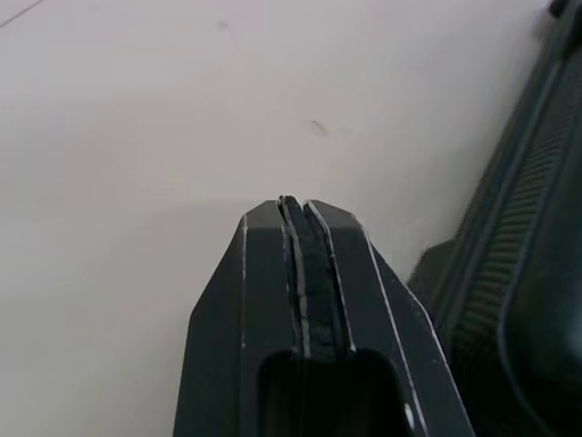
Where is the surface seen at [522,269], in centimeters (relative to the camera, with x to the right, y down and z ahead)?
(3.8, 0.8, 7.4)

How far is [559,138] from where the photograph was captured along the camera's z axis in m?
0.099

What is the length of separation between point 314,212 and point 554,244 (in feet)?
0.132

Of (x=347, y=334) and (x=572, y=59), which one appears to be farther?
(x=572, y=59)

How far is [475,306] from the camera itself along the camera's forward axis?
0.075m

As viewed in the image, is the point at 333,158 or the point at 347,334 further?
the point at 333,158

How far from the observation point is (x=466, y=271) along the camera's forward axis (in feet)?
0.280

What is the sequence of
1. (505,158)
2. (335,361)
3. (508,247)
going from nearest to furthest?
(335,361) → (508,247) → (505,158)

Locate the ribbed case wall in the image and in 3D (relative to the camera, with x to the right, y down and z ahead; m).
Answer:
(557, 260), at (0.042, 0.007, 0.071)

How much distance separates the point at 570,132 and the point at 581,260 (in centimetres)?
4.1

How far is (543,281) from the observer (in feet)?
0.225

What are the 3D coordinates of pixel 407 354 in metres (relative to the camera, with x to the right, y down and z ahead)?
(0.015, 0.018, 0.058)

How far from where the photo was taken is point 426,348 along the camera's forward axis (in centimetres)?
6.0

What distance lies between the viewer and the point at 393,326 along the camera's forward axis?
0.197ft

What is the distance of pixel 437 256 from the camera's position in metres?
0.102

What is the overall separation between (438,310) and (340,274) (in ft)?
0.094

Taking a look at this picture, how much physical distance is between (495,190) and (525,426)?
5.4 cm

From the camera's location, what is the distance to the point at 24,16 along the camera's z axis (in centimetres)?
16.0
